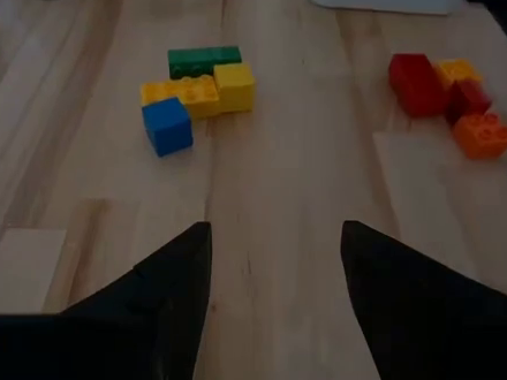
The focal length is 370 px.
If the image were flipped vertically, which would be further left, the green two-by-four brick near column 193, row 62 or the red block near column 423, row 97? the green two-by-four brick
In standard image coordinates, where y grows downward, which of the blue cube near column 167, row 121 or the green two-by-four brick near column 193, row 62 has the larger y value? the blue cube
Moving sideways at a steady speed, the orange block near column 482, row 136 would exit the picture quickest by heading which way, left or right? right
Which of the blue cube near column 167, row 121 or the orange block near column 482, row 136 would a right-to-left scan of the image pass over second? the blue cube
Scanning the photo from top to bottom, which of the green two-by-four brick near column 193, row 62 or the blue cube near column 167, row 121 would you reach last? the blue cube
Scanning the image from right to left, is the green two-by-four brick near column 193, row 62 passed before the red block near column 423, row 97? no
